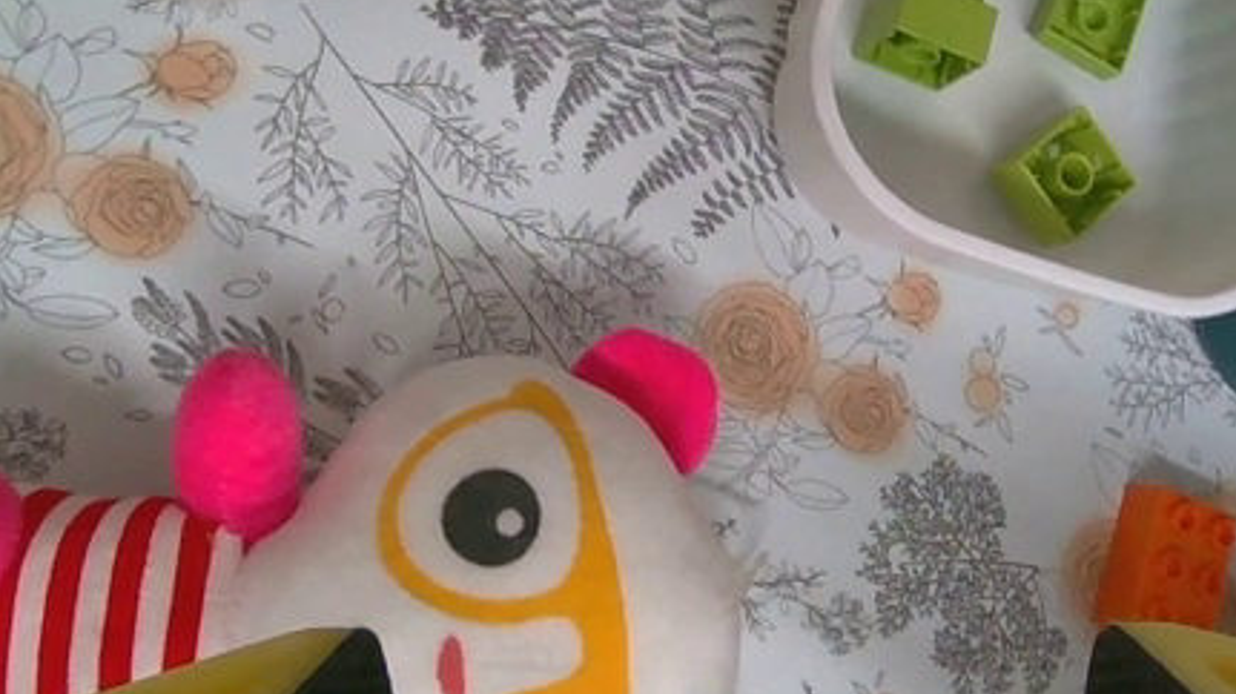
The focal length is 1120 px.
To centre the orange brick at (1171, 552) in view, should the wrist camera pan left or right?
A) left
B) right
B) right
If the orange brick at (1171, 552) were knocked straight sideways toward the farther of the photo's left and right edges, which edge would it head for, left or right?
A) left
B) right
A) left
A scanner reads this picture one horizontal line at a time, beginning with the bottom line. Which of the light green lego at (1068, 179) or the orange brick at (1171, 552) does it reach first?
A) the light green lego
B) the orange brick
B) the orange brick
